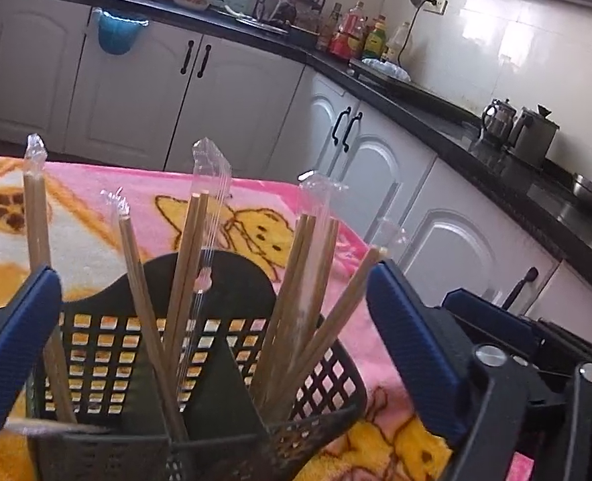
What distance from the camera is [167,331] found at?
20.9 cm

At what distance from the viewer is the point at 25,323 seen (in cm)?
8.0

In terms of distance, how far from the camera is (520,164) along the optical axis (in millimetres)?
1018

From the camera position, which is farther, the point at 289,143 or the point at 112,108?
the point at 289,143

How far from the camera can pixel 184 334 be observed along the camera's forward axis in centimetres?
21.3

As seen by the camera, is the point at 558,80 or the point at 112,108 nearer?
the point at 558,80

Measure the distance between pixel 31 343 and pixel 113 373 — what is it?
0.514 ft

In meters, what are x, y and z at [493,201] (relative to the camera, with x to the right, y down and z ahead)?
(0.379, -0.056, 0.722)

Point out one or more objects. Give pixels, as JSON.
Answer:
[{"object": "dark grey mesh caddy", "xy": [208, 447]}]

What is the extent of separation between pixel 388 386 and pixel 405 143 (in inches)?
28.16

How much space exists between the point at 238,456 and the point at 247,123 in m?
1.467

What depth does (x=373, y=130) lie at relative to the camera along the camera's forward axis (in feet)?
3.619

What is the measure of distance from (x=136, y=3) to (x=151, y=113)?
0.415 meters

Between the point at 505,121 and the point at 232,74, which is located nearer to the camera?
the point at 505,121

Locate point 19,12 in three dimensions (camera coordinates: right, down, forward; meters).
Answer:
(-0.920, -0.756, 1.011)

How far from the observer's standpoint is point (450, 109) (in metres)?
1.221

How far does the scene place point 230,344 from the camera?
252mm

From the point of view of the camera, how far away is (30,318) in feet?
0.271
